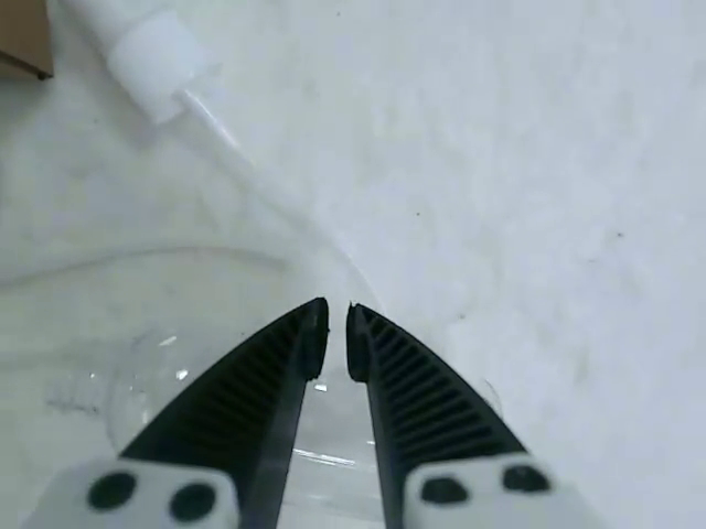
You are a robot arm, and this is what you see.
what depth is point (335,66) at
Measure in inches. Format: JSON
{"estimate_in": 6.1}
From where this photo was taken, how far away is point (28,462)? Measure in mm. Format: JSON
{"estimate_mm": 154}
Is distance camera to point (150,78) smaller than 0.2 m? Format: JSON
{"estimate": true}
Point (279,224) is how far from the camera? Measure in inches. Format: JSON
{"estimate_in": 6.1}
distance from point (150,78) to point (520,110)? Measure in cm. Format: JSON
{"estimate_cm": 11.0}
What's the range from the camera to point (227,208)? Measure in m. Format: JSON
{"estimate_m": 0.153}
